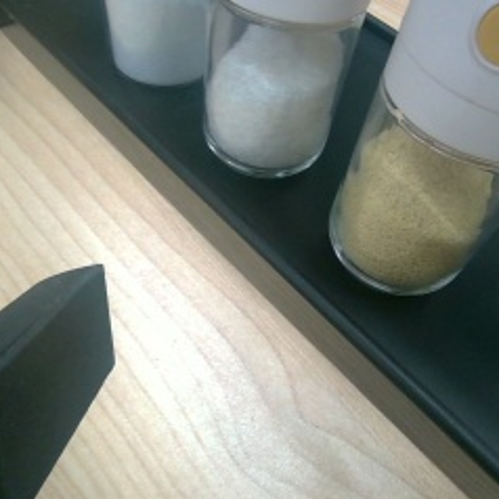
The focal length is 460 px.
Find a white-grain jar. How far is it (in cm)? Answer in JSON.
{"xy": [275, 95], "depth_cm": 17.8}
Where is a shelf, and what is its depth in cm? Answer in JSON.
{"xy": [464, 346], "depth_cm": 18.1}
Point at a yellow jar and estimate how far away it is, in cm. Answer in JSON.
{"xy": [420, 198], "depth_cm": 15.1}
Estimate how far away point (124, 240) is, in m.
0.196
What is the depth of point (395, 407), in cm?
17.2
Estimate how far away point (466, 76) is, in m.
0.118
